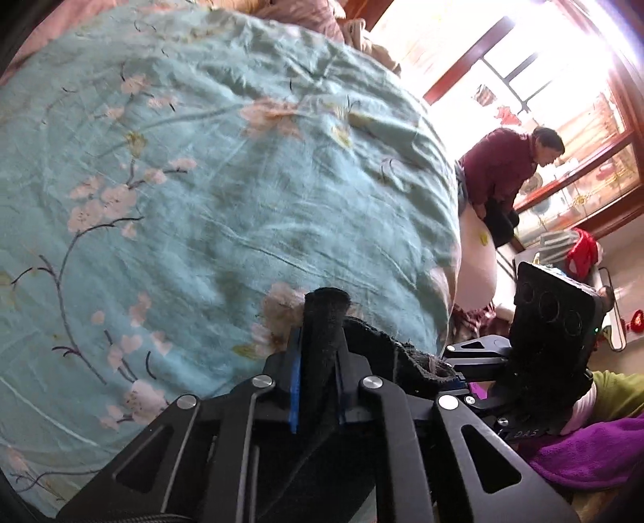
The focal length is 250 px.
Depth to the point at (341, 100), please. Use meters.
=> approximately 0.206 meters
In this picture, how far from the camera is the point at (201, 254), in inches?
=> approximately 4.9 inches
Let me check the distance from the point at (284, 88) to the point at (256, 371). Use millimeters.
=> approximately 249 millimeters
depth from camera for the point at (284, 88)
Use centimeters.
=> approximately 20.0 centimeters
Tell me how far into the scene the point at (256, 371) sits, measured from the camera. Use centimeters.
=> approximately 11.7 centimeters
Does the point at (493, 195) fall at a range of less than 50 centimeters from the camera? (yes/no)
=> no
